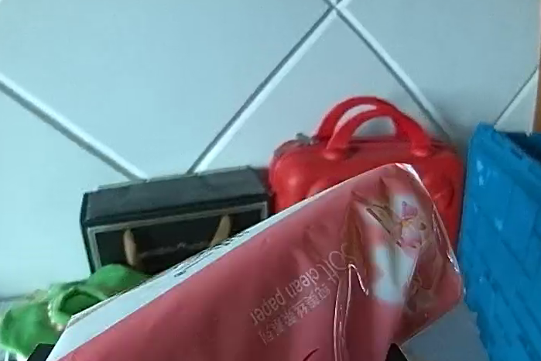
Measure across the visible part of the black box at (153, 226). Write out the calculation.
Actual size ~ 26.1 cm
Endpoints: (84, 237), (267, 210)
Size in pixels = sqrt((267 - 84)**2 + (237 - 210)**2) = 185 px
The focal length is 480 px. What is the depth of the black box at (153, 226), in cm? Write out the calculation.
Distance from the camera = focal length * actual size / size in pixels = 480 * 26.1 / 185 = 67.7 cm
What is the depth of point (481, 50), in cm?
76.0
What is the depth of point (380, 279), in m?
0.104
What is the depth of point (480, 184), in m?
0.514
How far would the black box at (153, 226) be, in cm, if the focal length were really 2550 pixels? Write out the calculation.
Distance from the camera = focal length * actual size / size in pixels = 2550 * 26.1 / 185 = 359.8 cm
